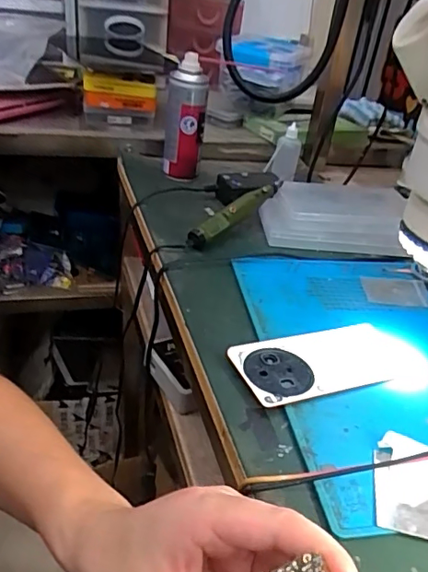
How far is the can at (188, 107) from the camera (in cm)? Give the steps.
Opposite edges: (190, 51), (181, 180)
Real span: about 17.6 cm
Span in pixels = sqrt((190 - 181)^2 + (180 - 51)^2) = 129 px
Focal length: about 520 px
Depth = focal length * real span / span in pixels = 520 * 17.6 / 129 = 70.9 cm
